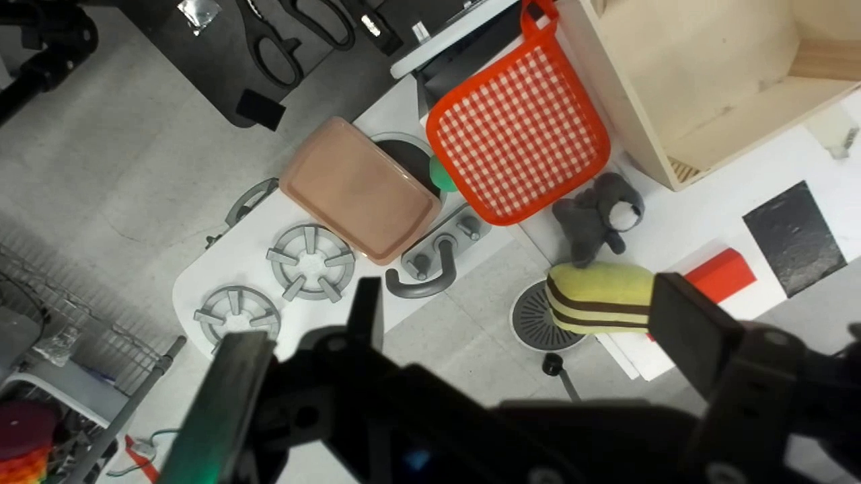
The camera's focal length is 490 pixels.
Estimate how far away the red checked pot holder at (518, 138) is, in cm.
32.6
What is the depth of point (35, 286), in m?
1.249
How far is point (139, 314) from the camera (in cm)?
132.5
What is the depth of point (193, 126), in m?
1.155
